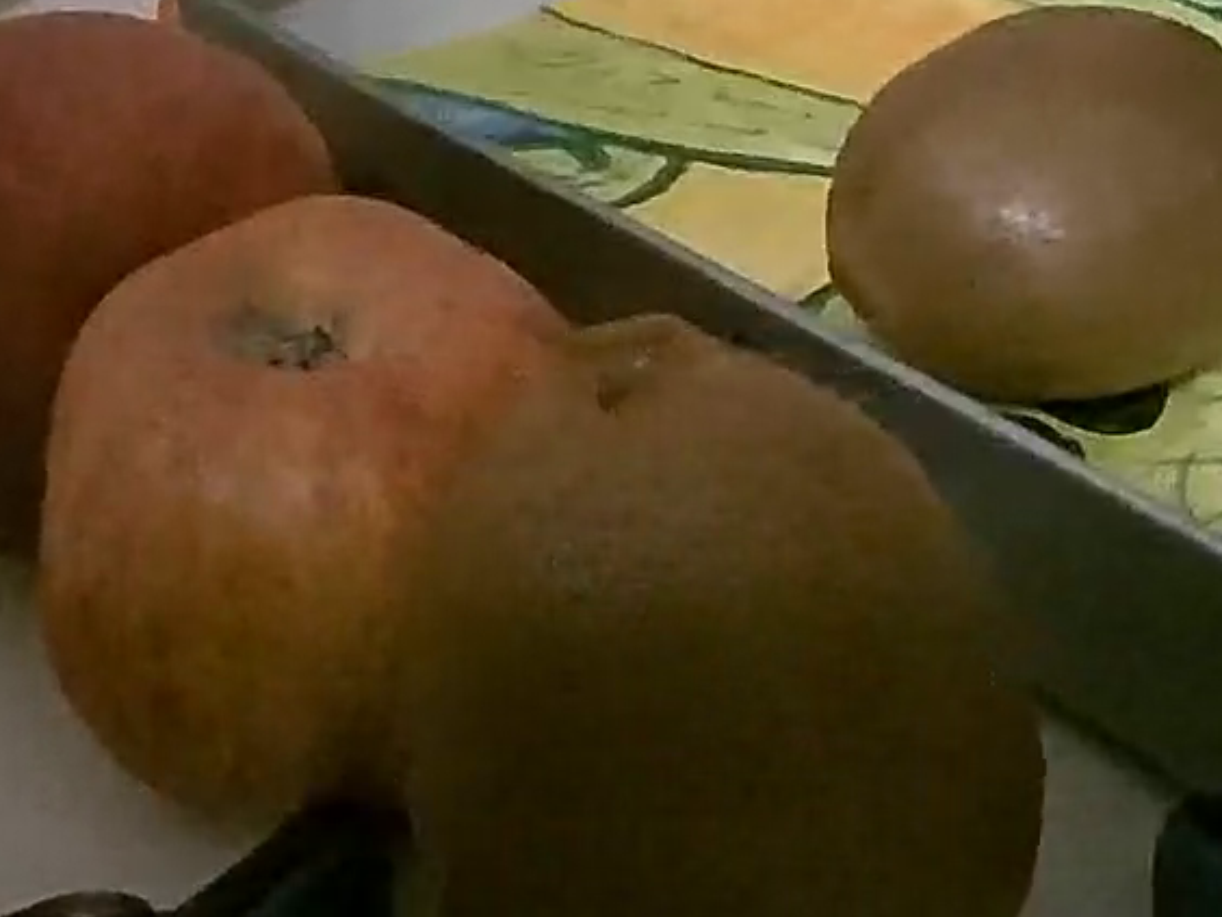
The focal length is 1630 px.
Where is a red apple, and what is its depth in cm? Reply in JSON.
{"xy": [278, 397], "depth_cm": 14.9}
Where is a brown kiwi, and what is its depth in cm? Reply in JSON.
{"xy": [724, 740], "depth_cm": 11.0}
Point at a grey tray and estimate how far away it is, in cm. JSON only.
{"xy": [1216, 670], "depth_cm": 15.4}
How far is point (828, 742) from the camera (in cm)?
11.1
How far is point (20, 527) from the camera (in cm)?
19.4
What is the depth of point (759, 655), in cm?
11.1
